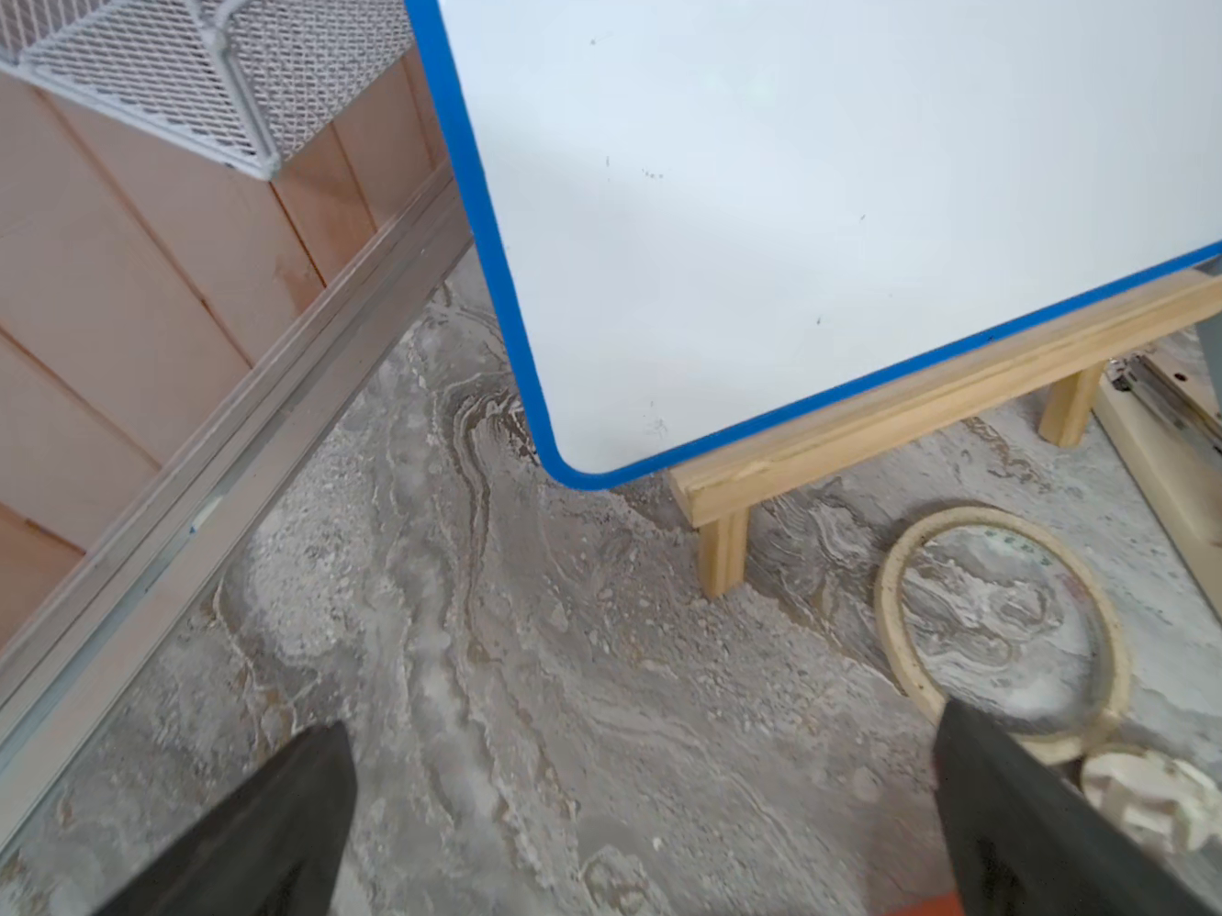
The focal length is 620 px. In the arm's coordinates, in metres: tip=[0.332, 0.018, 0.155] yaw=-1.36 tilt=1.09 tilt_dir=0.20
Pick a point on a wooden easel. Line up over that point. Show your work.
Wooden easel: at (958, 391)
Spot straight below the gripper: (637, 811)
Error right in the image ≈ 0.106 m
Error up in the image ≈ 0.105 m
Image right, in the arm's axes = (cos(yaw), sin(yaw)) = (cos(-1.36), sin(-1.36)) = (0.209, -0.978)
Image up, in the arm's axes = (-sin(yaw), cos(yaw)) = (0.978, 0.209)
Move = error right · image right + error up · image up = 0.106 · (0.209, -0.978) + 0.105 · (0.978, 0.209) = (0.125, -0.082) m
New position = tip + move = (0.332, 0.018) + (0.125, -0.082) = (0.457, -0.064) m
Length of the move = √(0.125² + (-0.082)²) = 0.149 m
Lined up before the move (within 0.02 m)? 0.149 ≥ 0.02, so no
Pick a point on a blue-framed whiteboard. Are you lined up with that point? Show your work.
Blue-framed whiteboard: at (871, 115)
Spot straight below the gripper: (637, 811)
Error right in the image ≈ 0.059 m
Error up in the image ≈ 0.134 m
Image right, in the arm's axes = (cos(yaw), sin(yaw)) = (cos(-1.36), sin(-1.36)) = (0.209, -0.978)
Image up, in the arm's axes = (-sin(yaw), cos(yaw)) = (0.978, 0.209)
Move = error right · image right + error up · image up = 0.059 · (0.209, -0.978) + 0.134 · (0.978, 0.209) = (0.143, -0.030) m
New position = tip + move = (0.332, 0.018) + (0.143, -0.030) = (0.475, -0.012) m
Length of the move = √(0.143² + (-0.030)²) = 0.146 m
Lined up (within 0.02 m)? 0.146 ≥ 0.02, so no
